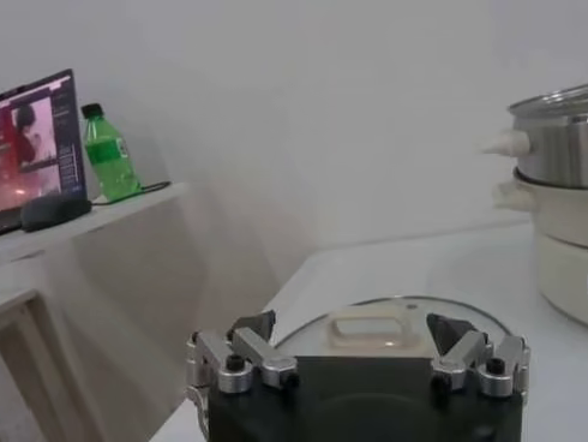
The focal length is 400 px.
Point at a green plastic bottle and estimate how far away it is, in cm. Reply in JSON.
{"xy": [111, 151], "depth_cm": 67.4}
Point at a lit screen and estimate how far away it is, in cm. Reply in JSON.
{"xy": [19, 144], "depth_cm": 81.3}
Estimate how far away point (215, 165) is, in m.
0.87
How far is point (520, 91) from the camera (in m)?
0.65
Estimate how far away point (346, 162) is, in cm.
77.5
